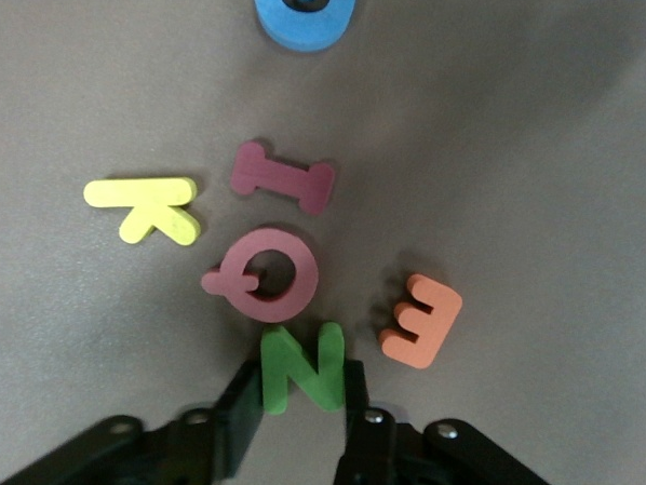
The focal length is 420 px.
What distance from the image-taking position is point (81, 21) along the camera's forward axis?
0.425 ft

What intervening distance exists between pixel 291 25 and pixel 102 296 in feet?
0.36

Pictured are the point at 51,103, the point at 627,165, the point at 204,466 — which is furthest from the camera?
the point at 627,165

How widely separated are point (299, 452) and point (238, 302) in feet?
0.23

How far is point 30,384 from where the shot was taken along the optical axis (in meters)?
0.15

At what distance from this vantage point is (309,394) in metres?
0.15

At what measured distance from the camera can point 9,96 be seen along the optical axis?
0.432ft

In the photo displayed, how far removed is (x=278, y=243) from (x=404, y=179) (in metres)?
0.05

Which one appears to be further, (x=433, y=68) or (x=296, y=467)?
(x=296, y=467)

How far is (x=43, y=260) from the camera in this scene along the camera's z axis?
0.14 metres

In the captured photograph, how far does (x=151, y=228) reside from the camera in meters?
0.14

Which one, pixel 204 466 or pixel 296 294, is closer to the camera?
pixel 204 466

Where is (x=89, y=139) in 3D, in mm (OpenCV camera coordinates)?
(-76, -34, 136)

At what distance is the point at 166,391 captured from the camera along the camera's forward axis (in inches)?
6.12

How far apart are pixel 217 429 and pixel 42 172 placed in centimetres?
10.0

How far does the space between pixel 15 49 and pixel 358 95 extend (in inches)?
4.26

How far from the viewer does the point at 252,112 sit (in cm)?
13.9

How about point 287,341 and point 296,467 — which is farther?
point 296,467

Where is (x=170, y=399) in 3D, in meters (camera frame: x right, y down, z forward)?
(-0.057, 0.058, 0.156)

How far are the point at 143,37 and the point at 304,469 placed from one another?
16.7 centimetres

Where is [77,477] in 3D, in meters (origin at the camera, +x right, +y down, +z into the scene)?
(-0.054, 0.052, 0.092)

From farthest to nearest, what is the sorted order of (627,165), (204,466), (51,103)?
(627,165) → (51,103) → (204,466)

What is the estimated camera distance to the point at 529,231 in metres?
0.15
